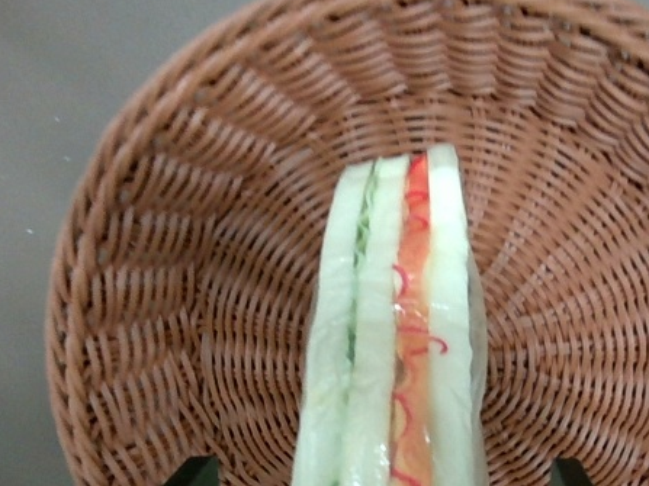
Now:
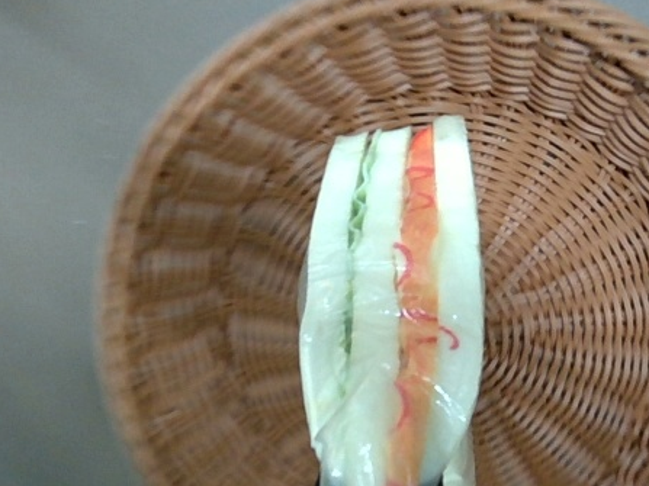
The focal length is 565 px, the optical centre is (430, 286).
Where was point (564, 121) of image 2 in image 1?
[573, 128]
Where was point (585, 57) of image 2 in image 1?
[603, 57]
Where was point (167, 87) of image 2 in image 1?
[133, 83]
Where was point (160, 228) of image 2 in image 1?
[122, 241]
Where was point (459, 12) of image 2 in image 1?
[465, 3]
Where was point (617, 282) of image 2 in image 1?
[630, 303]
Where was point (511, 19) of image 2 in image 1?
[524, 13]
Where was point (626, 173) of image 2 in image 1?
[639, 186]
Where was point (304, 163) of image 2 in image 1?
[286, 169]
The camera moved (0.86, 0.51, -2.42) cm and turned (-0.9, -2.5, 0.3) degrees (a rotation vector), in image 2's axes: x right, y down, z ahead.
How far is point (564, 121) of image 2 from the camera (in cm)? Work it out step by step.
In image 1: (573, 128)
Lens distortion: small
With the camera's turn undone = (573, 128) rotated by (0.9, 2.5, -0.3) degrees = (599, 116)
Disparity in x = 599 − 564 = 35 px
Pixels from centre = 599 − 430 = 169 px
Depth = (focal length × move right − pixels from centre × move ahead) ÷ disparity = (565 × 0.86 − 169 × (-2.42)) ÷ 35 = (485.9 − (-408.98)) ÷ 35 = 894.88 ÷ 35 = 25.6 cm
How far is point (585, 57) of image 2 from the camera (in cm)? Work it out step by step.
In image 1: (603, 57)
Lens distortion: small
With the camera's turn undone = (603, 57) rotated by (0.9, 2.5, -0.3) degrees = (630, 42)
Disparity in x = 630 − 585 = 45 px
Pixels from centre = 630 − 430 = 200 px
Depth = (focal length × move right − pixels from centre × move ahead) ÷ disparity = (565 × 0.86 − 200 × (-2.42)) ÷ 45 = (485.9 − (-484)) ÷ 45 = 969.9 ÷ 45 = 21.6 cm
